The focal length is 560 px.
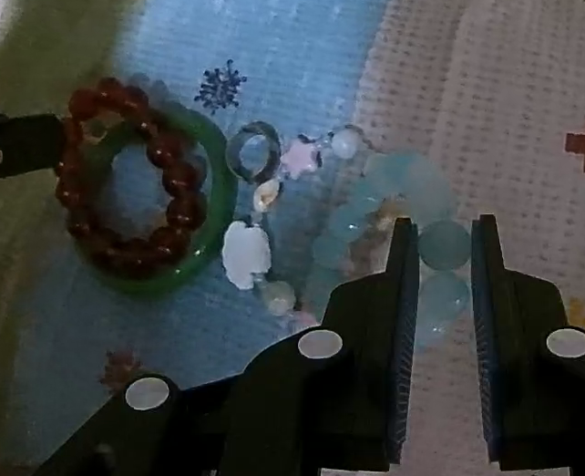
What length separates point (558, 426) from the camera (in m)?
0.069

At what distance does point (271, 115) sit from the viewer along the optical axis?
0.665 feet

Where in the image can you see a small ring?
(252, 150)

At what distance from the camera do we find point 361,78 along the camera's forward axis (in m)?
0.193

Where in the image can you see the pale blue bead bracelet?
(405,180)

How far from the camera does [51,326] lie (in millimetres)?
213

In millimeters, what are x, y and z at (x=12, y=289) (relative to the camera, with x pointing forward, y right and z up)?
(221, -122, -28)

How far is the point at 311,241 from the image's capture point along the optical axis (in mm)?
187

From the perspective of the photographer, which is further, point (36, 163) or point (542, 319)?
point (36, 163)

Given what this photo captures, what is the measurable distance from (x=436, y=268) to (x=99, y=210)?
14.4 centimetres

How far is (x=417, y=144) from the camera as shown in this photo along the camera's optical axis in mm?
181

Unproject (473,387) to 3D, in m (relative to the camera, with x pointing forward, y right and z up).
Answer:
(0.159, 0.051, -0.047)

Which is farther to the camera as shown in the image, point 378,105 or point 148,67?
point 148,67

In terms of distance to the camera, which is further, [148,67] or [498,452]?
[148,67]

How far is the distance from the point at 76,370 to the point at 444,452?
0.136 meters

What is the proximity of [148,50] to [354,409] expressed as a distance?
0.197 meters

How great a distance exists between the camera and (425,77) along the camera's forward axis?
0.185 meters

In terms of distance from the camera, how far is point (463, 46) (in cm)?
18.3

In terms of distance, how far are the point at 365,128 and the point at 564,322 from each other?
0.383 ft
